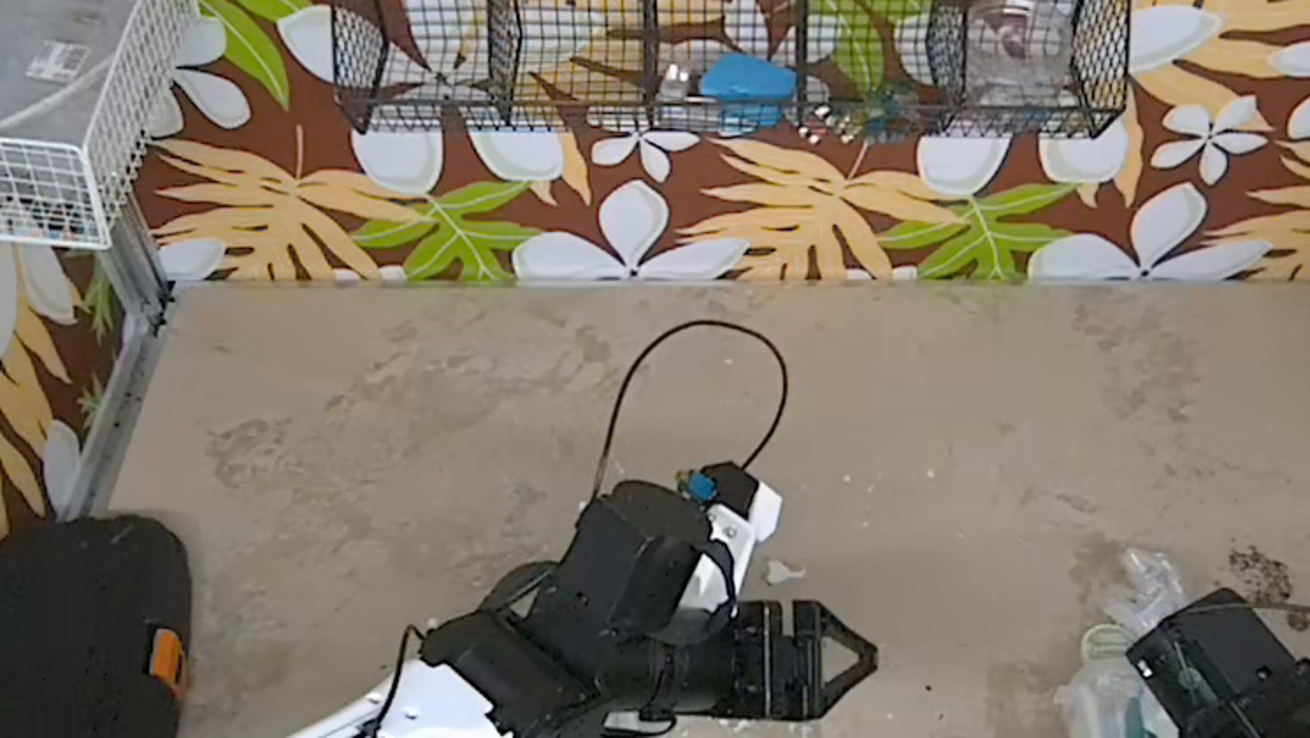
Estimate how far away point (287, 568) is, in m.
1.043
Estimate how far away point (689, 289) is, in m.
1.241
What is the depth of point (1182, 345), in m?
1.191
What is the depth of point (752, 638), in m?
0.719
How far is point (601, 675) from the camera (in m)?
0.642
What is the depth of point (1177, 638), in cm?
64.4
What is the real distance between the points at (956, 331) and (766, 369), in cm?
55.7
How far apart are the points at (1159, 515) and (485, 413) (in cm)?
58.5
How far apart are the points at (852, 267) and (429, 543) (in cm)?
49.4
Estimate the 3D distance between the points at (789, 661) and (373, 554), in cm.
45.5
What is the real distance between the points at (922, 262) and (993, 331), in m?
0.106
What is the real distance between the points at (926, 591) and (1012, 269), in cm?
39.3
